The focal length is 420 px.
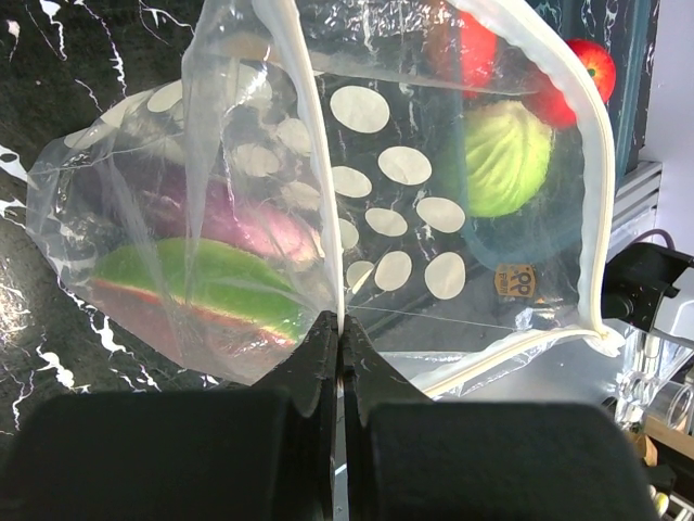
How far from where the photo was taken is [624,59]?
531 mm

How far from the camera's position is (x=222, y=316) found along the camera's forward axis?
16.7cm

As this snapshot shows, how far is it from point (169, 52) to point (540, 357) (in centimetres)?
59.3

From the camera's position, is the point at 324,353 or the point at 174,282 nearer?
the point at 324,353

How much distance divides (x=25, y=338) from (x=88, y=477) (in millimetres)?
289

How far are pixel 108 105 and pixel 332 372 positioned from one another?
0.774ft

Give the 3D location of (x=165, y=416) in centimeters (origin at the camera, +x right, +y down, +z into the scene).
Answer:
(-1.5, 1.2, 3.3)

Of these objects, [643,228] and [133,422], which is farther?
[643,228]

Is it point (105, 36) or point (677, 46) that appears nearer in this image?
point (105, 36)

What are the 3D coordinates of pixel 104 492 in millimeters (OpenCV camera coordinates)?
(-17, 16, 30)

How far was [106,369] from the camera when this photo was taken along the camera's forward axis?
0.287 metres

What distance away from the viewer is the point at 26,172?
0.234m

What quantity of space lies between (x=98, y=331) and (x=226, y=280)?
16.6cm

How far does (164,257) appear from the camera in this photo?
0.172 metres

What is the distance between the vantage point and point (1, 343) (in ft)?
0.818

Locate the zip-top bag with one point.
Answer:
(401,217)

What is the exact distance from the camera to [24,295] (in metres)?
0.249

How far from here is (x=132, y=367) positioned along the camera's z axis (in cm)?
29.7
